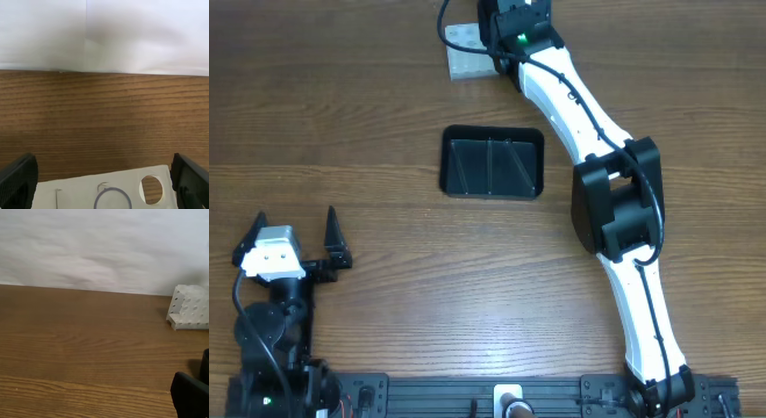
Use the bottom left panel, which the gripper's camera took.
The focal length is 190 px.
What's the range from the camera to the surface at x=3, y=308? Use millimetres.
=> 480 millimetres
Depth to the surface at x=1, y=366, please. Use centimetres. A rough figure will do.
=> 31 centimetres
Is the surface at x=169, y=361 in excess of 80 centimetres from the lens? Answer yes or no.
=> no
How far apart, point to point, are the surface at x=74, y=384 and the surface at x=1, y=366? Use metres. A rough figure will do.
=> 0.13 metres
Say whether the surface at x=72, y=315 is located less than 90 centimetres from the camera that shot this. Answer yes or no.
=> yes
